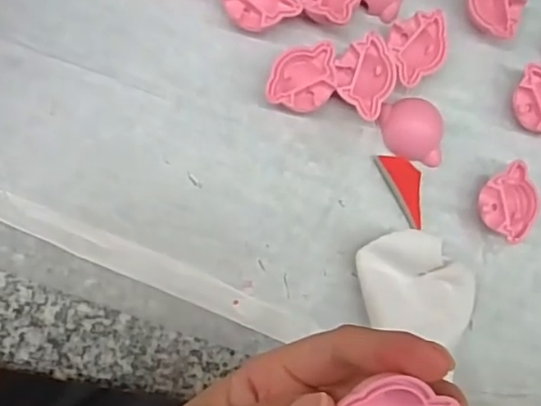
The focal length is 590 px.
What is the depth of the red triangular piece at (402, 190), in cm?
27.9
